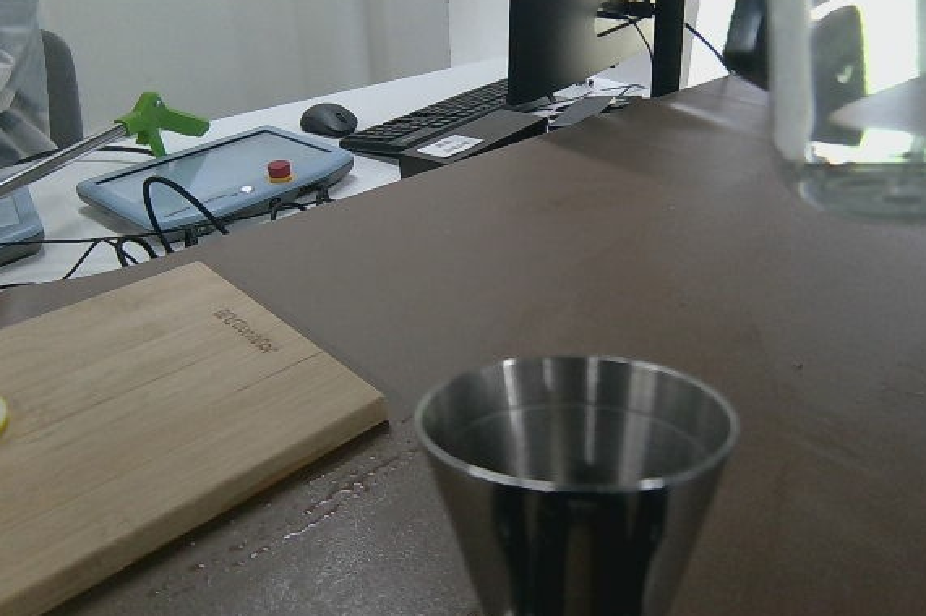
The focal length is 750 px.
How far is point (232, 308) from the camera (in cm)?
50.7
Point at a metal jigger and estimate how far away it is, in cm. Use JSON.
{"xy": [576, 464], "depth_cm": 13.3}
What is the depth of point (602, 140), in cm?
86.6
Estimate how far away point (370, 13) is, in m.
2.497
